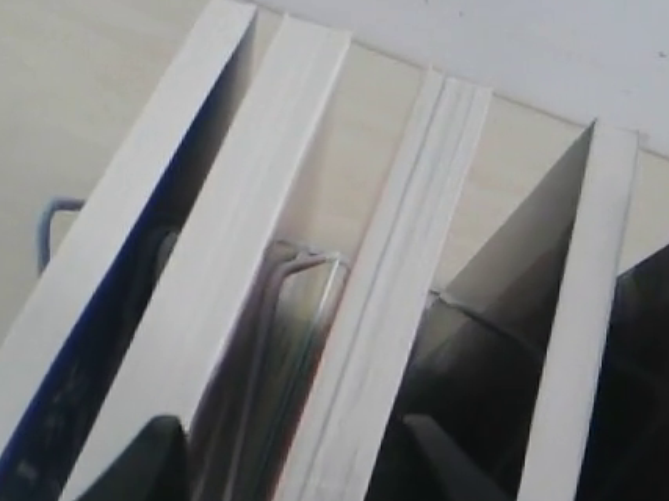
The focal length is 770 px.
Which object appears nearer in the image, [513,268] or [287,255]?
[287,255]

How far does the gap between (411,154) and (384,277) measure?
0.104 feet

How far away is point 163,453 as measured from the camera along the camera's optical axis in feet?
0.324

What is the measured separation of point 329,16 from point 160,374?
0.336 m

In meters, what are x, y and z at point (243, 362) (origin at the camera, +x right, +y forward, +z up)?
(-0.022, 0.182, -0.027)

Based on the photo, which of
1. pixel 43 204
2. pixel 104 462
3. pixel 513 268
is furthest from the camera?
pixel 43 204

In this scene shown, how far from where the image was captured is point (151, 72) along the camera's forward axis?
0.428 m

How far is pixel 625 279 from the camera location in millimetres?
199

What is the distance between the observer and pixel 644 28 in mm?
367

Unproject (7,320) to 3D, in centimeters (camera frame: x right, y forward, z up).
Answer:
(-15.6, 36.2, -3.3)

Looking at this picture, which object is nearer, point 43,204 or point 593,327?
point 593,327

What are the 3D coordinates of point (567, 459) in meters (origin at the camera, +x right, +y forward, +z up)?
(0.044, 0.149, -0.040)

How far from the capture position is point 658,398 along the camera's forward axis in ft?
0.566

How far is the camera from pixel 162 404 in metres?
0.145

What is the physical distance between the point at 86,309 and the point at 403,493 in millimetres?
77

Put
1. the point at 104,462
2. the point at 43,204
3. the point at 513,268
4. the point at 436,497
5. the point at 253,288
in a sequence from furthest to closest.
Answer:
the point at 43,204 > the point at 513,268 > the point at 253,288 > the point at 104,462 > the point at 436,497

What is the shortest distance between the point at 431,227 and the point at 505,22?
262mm

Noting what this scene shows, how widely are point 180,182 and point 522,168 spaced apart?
11.17 inches

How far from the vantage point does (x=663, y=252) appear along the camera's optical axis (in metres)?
0.182

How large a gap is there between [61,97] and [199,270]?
29.9 cm

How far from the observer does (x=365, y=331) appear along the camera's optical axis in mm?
154

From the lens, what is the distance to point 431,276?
0.161 metres

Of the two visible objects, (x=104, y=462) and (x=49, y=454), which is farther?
(x=49, y=454)
